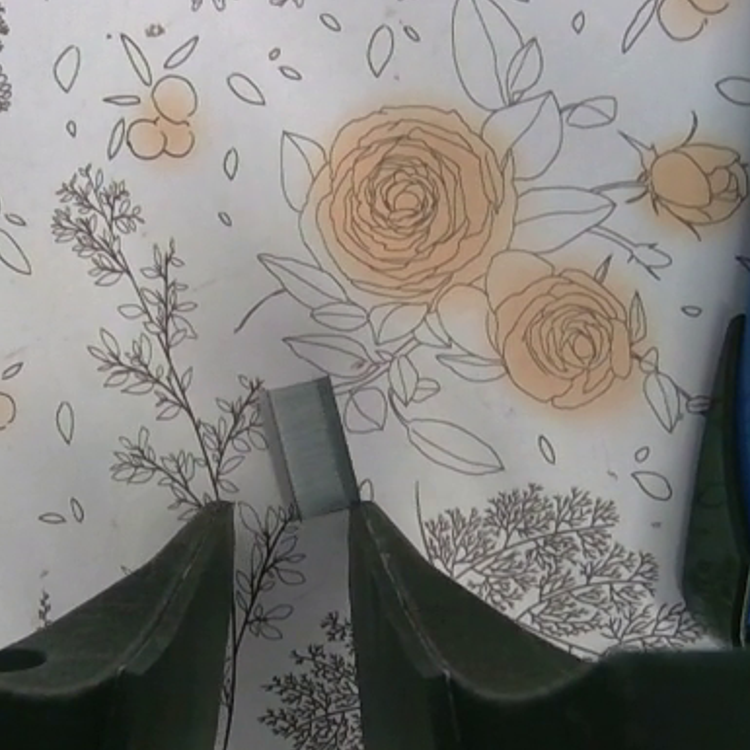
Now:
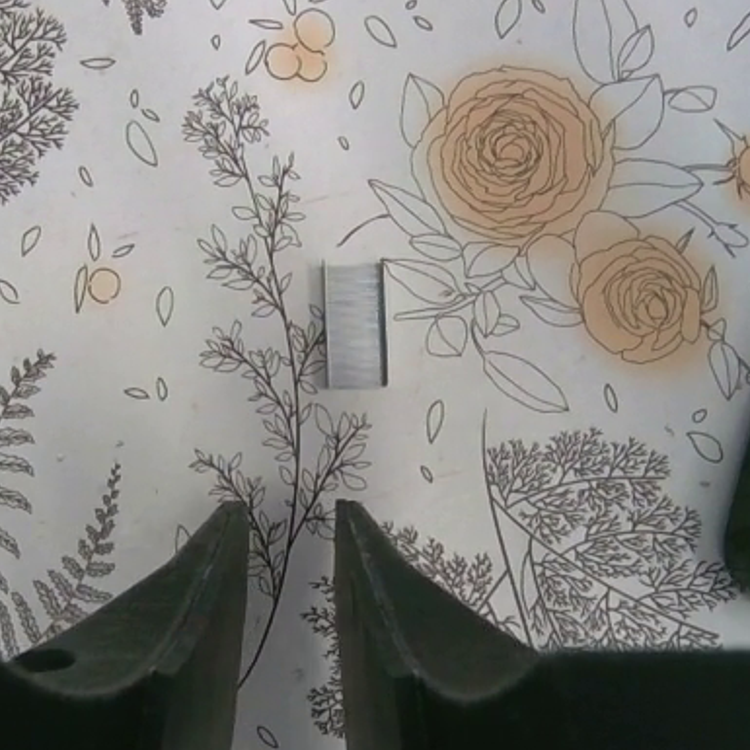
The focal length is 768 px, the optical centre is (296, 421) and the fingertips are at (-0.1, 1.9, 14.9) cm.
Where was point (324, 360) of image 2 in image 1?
[241, 456]
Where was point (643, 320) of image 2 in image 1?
[570, 361]
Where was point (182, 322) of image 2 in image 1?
[86, 437]
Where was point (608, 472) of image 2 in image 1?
[554, 527]
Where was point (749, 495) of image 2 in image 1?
[703, 530]
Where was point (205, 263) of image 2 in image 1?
[100, 371]
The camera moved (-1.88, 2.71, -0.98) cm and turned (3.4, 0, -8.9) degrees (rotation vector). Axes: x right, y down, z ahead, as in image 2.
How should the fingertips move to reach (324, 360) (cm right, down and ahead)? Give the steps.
Match in image 1: (241, 456)
Lens distortion: small
Corrected for the turn = (241, 456) rotated by (-3.4, 0, 8.9) degrees = (232, 493)
Shift in y = 493 - 360 = 133 px
Pixels from centre = 493 - 421 = 72 px
Depth = (focal length · move down - pixels from centre · move ahead) / shift = (768 · 2.71 - 72 · (-0.98)) / 133 = (2081.28 - (-70.56)) / 133 = 2151.84 / 133 = 16.2 cm
Right of the camera = (x - centre x) · depth / focal length = (324 - 296) · 16.2 / 768 = 0.6 cm
Down from the camera = (y - centre y) · depth / focal length = (360 - 421) · 16.2 / 768 = -1.3 cm
Offset = (right, down, depth) - fingertips = (0.6, -1.3, 16.2) - (-0.1, 1.9, 14.9) = (0.7, -3.2, 1.3) cm
Between the fingers? no
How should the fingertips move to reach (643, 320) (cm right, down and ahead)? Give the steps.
Match in image 1: (570, 361)
Lens distortion: small
Corrected for the turn = (570, 361) rotated by (-3.4, 0, 8.9) degrees = (572, 450)
Shift in y = 450 - 320 = 130 px
Pixels from centre = 450 - 421 = 29 px
Depth = (focal length · move down - pixels from centre · move ahead) / shift = (768 · 2.71 - 29 · (-0.98)) / 130 = (2081.28 - (-28.42)) / 130 = 2109.7 / 130 = 16.2 cm
Right of the camera = (x - centre x) · depth / focal length = (643 - 296) · 16.2 / 768 = 7.3 cm
Down from the camera = (y - centre y) · depth / focal length = (320 - 421) · 16.2 / 768 = -2.1 cm
Offset = (right, down, depth) - fingertips = (7.3, -2.1, 16.2) - (-0.1, 1.9, 14.9) = (7.4, -4.0, 1.3) cm
Between the fingers? no
